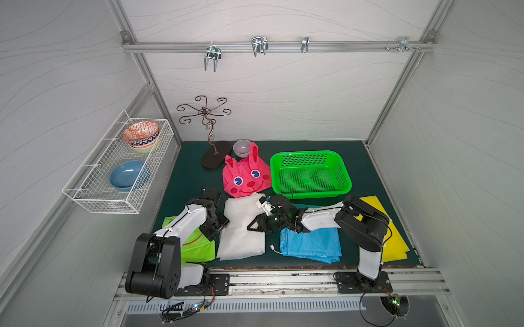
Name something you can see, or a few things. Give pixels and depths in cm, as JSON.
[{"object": "green plastic basket", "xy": [309, 173], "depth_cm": 108.8}, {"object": "pink bunny raincoat", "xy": [243, 175], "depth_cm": 105.4}, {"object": "brown metal jewelry stand", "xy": [219, 151], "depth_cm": 116.3}, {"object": "orange patterned bowl", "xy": [137, 134], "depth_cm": 74.4}, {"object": "blue bowl", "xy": [128, 175], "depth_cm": 67.7}, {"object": "aluminium base rail", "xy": [247, 284], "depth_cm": 76.8}]
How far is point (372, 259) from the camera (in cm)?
56.9
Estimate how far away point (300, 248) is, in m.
0.817
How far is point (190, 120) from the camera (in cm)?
85.4
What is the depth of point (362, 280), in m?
0.661
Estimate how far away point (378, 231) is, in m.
0.493
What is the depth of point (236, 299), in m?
0.727
